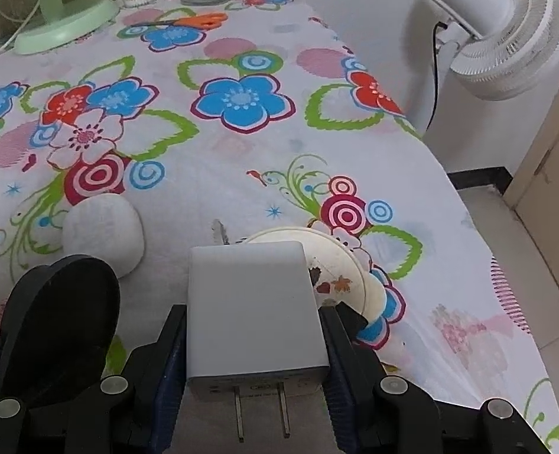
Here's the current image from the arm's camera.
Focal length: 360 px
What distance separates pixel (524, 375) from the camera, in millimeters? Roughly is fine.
It's about 149 millimeters away.
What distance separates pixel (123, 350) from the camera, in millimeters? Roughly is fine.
It's about 157 millimeters away.
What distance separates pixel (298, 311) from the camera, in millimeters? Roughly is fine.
It's about 102 millimeters away.
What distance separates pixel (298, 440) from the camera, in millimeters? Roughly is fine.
It's about 136 millimeters away.
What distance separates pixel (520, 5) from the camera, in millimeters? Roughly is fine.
It's about 429 millimeters away.
